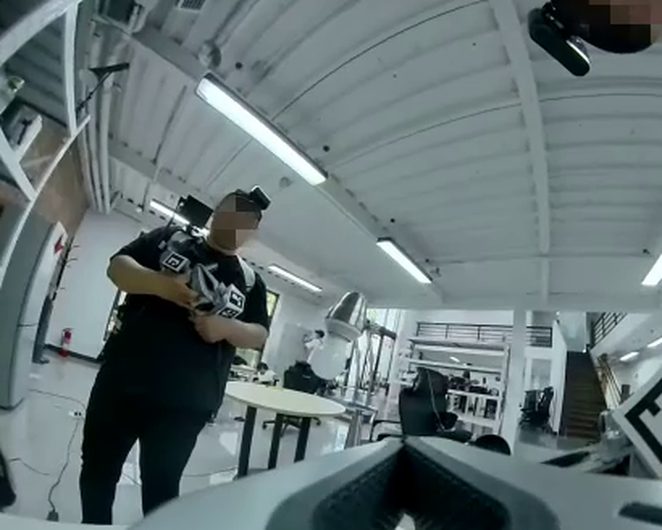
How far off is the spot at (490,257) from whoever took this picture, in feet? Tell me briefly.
About 9.5 ft.
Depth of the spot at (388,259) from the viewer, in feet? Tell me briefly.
I'd say 12.8 ft.
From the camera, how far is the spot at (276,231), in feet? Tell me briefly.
Maybe 13.5 ft.
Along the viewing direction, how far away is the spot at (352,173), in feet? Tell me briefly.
It's 8.3 ft away.
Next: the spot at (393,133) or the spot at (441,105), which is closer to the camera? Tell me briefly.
The spot at (441,105) is closer to the camera.
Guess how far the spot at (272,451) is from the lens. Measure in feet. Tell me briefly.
It's 5.7 ft away.
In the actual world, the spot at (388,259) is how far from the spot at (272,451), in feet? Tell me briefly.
Close to 10.2 ft.
